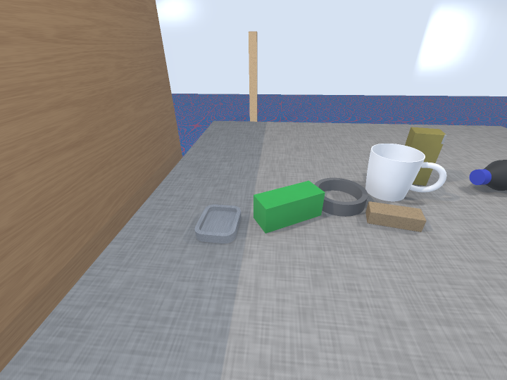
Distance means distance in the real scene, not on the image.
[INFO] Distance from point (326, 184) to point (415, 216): 15.5 centimetres
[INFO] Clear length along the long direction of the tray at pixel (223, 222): 6.4 centimetres
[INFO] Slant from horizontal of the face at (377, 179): 84 degrees
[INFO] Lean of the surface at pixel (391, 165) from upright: 2 degrees
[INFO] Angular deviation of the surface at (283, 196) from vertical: 90 degrees
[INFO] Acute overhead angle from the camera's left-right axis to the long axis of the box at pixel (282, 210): 25 degrees
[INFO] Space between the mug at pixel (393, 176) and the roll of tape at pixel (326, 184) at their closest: 2.2 centimetres
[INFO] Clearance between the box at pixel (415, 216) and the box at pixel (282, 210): 7.3 centimetres
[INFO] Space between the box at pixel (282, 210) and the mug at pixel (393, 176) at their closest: 12.1 centimetres
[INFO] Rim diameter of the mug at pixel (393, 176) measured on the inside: 8.4 centimetres
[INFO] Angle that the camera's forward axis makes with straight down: 59 degrees
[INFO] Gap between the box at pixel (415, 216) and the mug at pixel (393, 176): 4.5 centimetres
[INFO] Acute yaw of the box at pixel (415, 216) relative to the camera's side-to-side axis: 17 degrees
